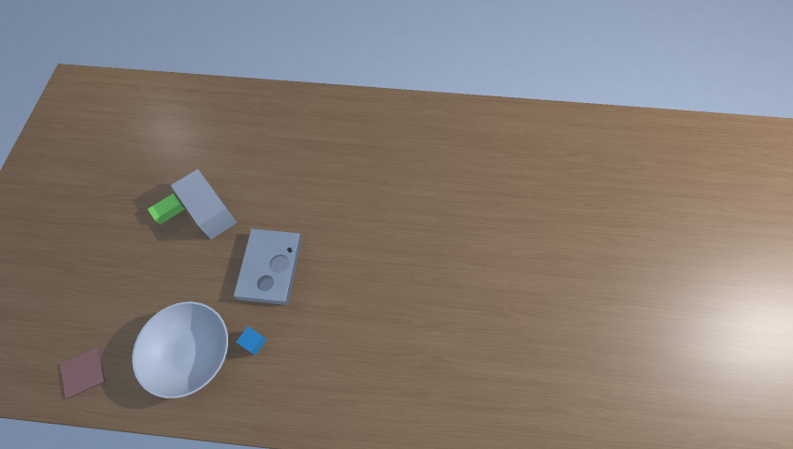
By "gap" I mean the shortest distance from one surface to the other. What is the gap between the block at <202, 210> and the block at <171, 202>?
roughly 0.7 cm
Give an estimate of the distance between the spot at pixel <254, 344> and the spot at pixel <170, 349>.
roughly 14.6 cm
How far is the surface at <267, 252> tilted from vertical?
roughly 90 deg
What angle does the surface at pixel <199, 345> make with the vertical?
roughly 90 deg
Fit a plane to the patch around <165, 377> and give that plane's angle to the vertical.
roughly 48 deg
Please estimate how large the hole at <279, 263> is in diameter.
roughly 3.4 cm
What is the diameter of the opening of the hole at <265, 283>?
roughly 2.8 cm
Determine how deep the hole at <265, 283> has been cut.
roughly 1.7 cm
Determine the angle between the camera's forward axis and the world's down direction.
roughly 25 deg
